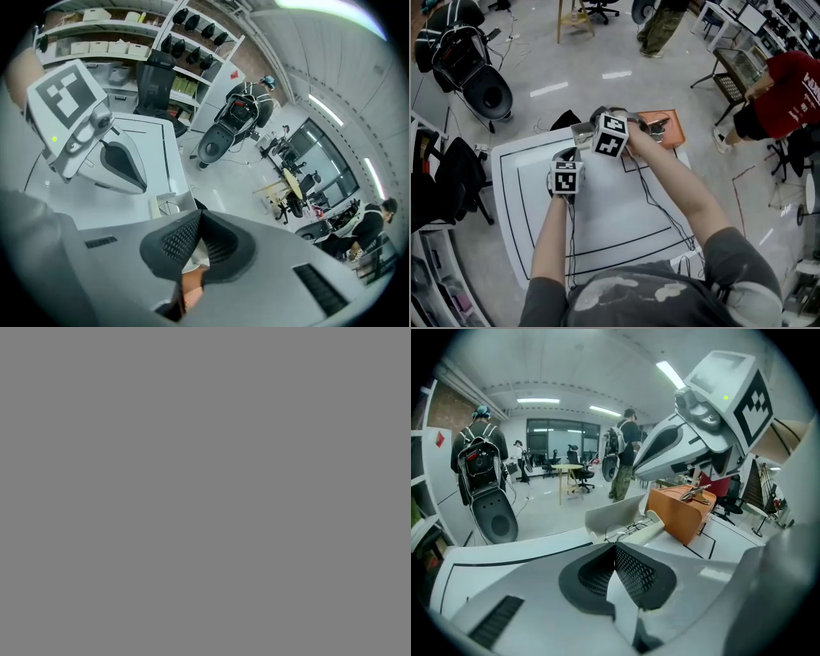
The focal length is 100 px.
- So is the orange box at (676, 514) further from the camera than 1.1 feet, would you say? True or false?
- false
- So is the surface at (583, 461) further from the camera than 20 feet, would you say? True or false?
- false
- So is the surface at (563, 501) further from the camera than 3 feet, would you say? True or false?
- true
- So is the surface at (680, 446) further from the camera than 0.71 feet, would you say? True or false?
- false
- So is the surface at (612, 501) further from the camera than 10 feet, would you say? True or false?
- false
